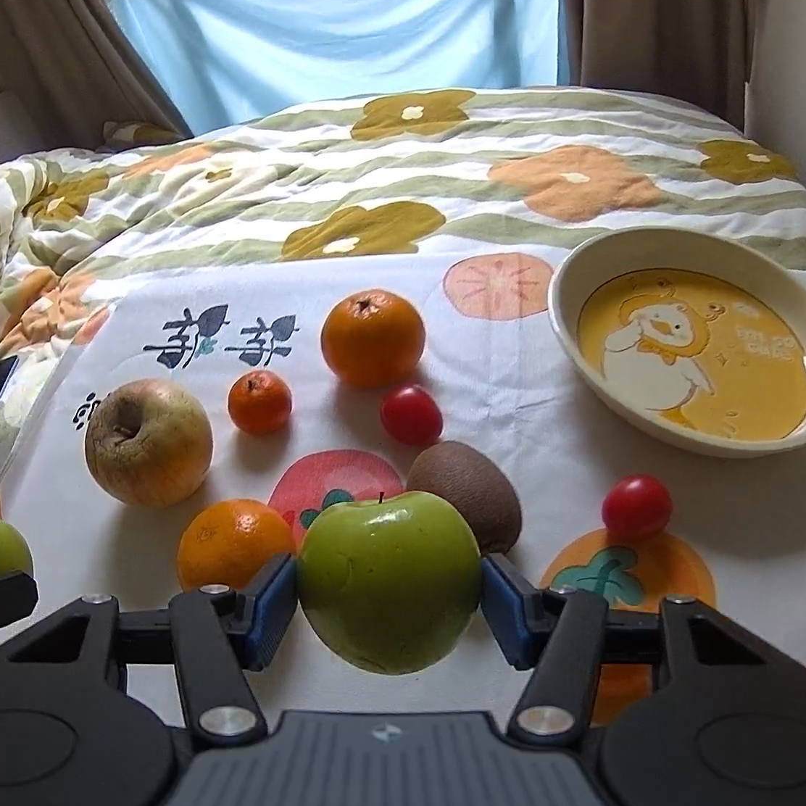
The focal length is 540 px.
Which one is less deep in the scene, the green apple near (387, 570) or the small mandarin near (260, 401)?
The green apple is in front.
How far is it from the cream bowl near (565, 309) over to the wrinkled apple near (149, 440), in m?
Around 0.25 meters.
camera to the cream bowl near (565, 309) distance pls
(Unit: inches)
I'd say 12 inches.
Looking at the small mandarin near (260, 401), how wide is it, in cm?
It measures about 4 centimeters.
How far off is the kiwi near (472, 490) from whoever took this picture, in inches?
It's about 9 inches away.
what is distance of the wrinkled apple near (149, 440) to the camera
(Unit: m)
The wrinkled apple near (149, 440) sits about 0.26 meters away.
